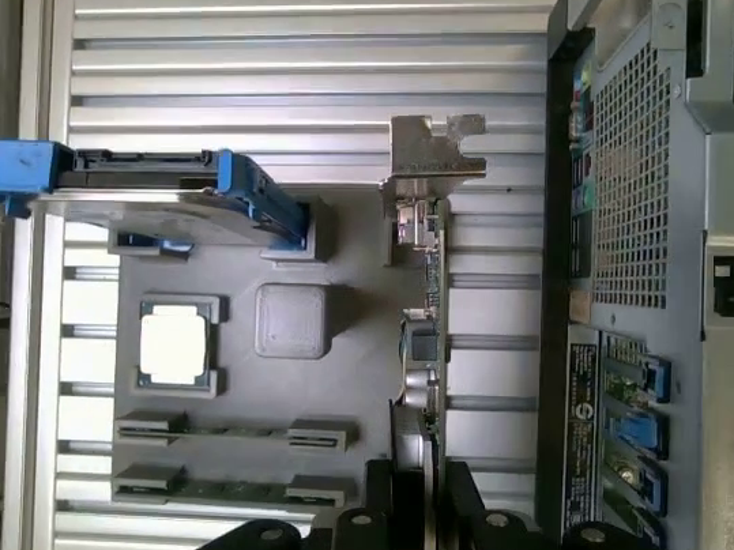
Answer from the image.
The surface at (602, 440): more than 30 inches from the lens or not? (yes/no) No
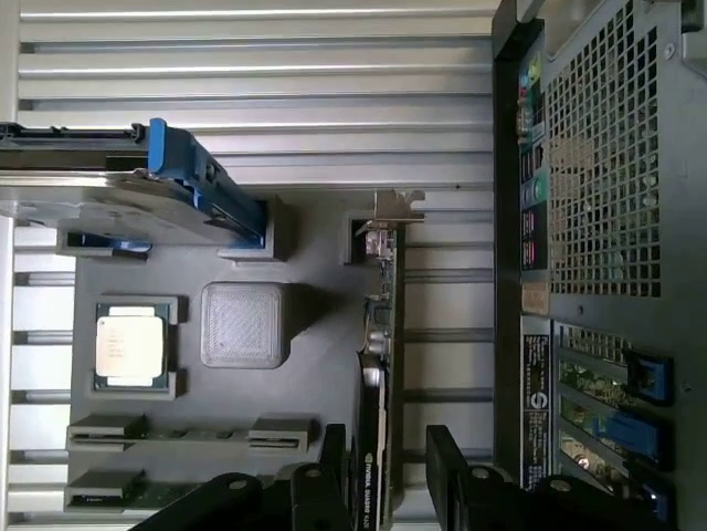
The surface at (116, 189): more than 11 inches from the lens or not? (yes/no) No
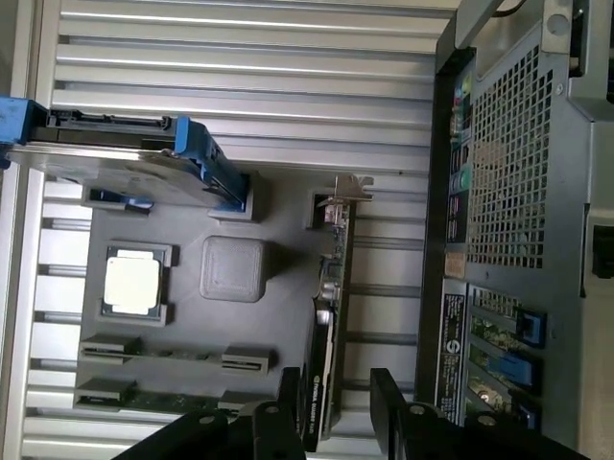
The gpu seen at (327, 317): more than 6.5 inches from the lens or not? (yes/no) Yes
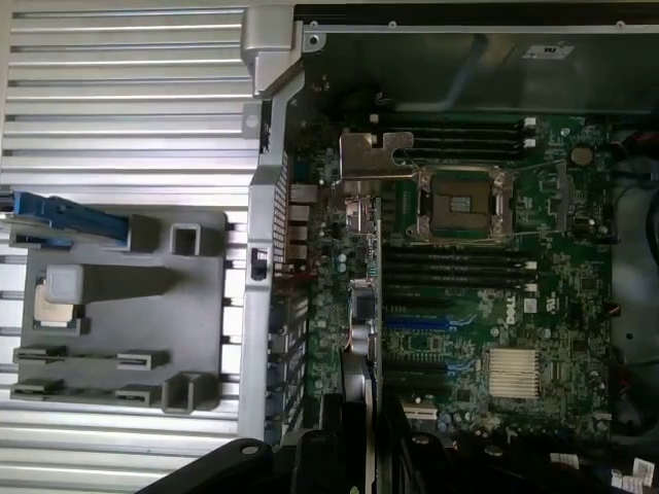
The surface at (439, 144): more than 36 inches from the lens or not? (yes/no) No
